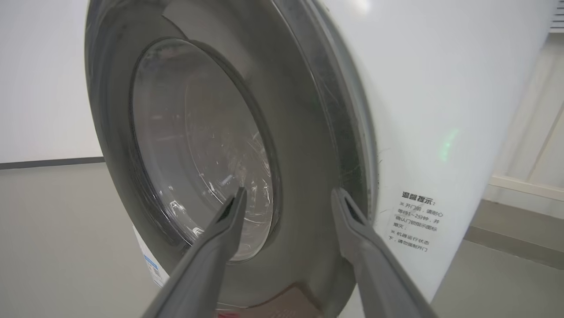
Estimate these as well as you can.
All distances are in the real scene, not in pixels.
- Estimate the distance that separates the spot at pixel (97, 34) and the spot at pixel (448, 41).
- roughly 37 centimetres
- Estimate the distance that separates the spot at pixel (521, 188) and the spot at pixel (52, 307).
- roughly 151 centimetres
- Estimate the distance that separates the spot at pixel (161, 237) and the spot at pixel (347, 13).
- roughly 42 centimetres
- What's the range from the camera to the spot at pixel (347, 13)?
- roughly 14 centimetres
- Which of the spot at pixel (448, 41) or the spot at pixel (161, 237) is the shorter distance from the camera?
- the spot at pixel (448, 41)
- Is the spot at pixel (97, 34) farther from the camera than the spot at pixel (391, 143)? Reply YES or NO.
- YES
